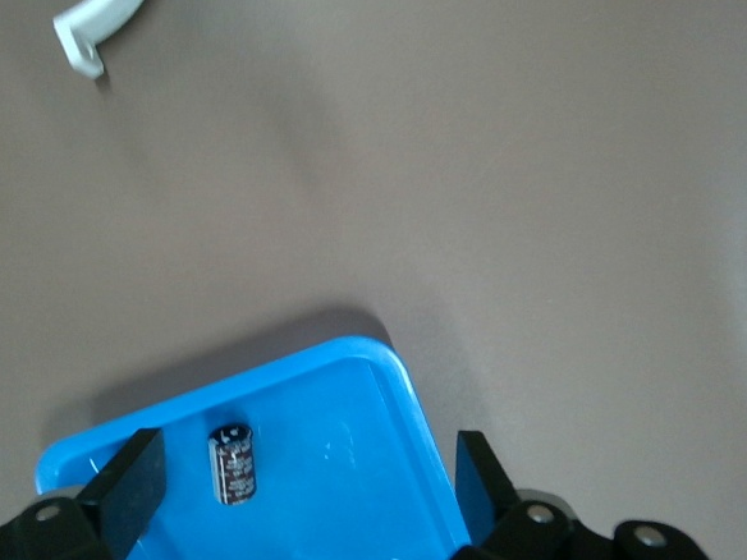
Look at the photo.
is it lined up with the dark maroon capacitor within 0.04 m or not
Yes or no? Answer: No.
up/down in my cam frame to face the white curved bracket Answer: Up.
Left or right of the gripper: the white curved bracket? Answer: Left.
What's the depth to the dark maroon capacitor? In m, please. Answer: 0.327 m.
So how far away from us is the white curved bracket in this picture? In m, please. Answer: 0.271 m.
